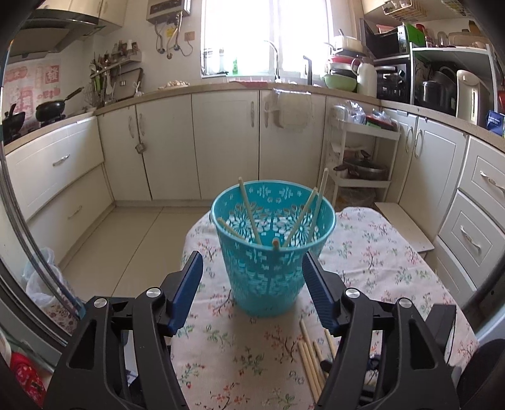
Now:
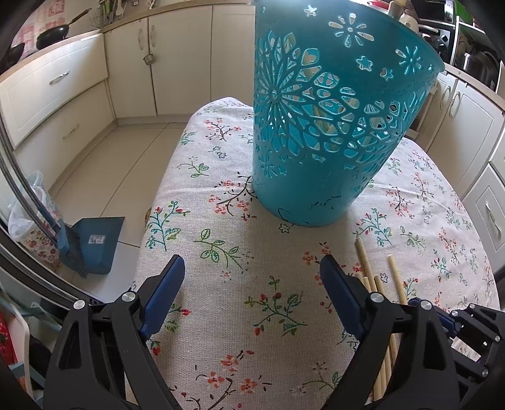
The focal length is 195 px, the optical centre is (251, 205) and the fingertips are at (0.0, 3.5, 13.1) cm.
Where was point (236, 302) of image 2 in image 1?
[228, 360]
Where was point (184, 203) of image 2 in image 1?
[194, 310]
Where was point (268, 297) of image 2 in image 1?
[245, 357]
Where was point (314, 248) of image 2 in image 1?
[271, 330]
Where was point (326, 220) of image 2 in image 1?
[278, 313]
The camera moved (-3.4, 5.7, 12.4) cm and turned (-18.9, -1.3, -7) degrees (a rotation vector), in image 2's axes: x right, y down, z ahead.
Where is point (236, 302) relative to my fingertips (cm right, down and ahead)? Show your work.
Same point in image 1: (228, 360)
Lens distortion: too large to triangulate
Estimated depth ≈ 11.5 cm
Right of the camera ≈ -1.0 cm
Down from the camera ≈ 6.3 cm
Offset = (right, down, depth) - fingertips = (-1.0, 6.3, 11.5) - (0.0, 3.5, 13.1) = (-1.0, 2.8, -1.6) cm
Is that point where the fingertips would close? no
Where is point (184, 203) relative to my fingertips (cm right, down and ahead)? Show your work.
Same point in image 1: (194, 310)
Lens distortion: too large to triangulate
Estimated depth ≈ 16.1 cm
Right of the camera ≈ -5.8 cm
Down from the camera ≈ -0.1 cm
Offset = (right, down, depth) - fingertips = (-5.8, -0.1, 16.1) - (0.0, 3.5, 13.1) = (-5.8, -3.6, 3.0) cm
Is that point where the fingertips would close? no
